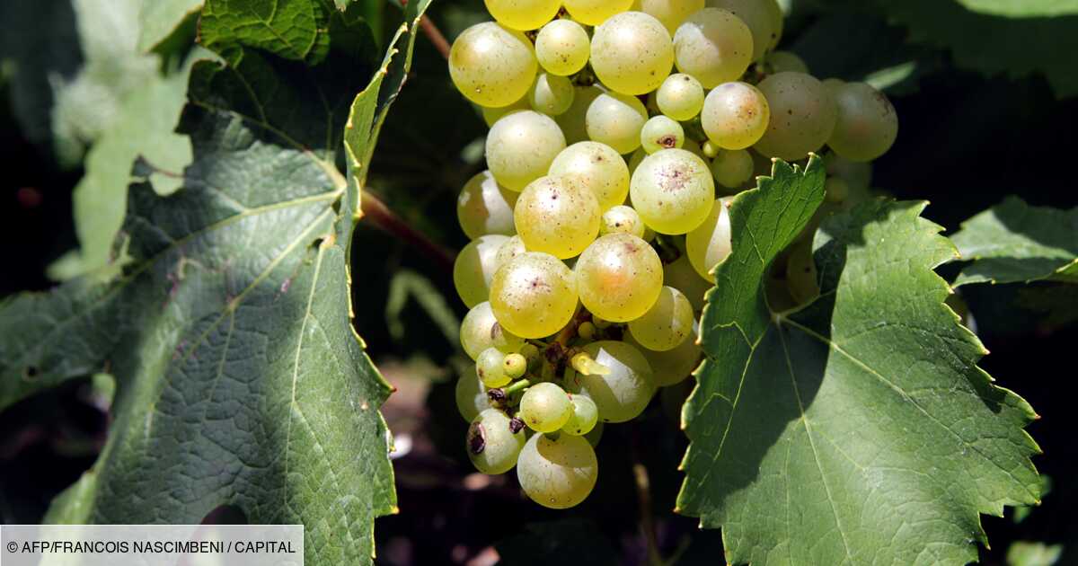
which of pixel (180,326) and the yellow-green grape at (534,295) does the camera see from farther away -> pixel (180,326)
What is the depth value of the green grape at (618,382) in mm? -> 229
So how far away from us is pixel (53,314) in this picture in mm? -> 296
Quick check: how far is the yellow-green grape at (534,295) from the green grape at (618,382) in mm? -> 21
